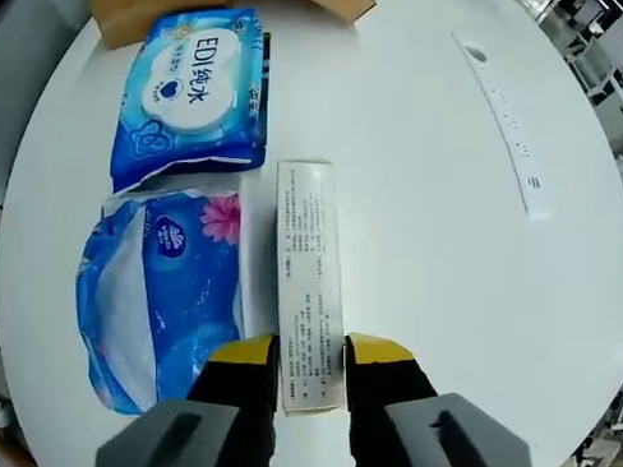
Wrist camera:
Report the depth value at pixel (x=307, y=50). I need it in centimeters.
22.4
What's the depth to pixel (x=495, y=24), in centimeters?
33.9
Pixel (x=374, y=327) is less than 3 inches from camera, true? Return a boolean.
False
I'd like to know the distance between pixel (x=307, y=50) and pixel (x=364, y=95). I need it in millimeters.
78
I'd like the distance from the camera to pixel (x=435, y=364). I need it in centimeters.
17.4
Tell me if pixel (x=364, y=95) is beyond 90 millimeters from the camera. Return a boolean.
True
